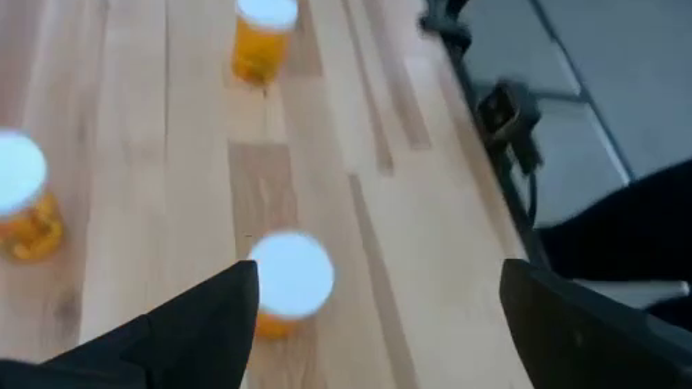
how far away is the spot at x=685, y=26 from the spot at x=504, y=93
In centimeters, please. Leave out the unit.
323.8
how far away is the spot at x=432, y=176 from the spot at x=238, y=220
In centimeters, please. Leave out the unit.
16.8
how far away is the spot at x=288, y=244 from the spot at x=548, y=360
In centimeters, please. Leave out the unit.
16.5
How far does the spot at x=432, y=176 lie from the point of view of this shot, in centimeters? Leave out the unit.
38.1
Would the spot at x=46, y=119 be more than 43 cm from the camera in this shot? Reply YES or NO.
NO.
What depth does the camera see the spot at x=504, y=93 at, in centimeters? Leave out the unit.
39.3
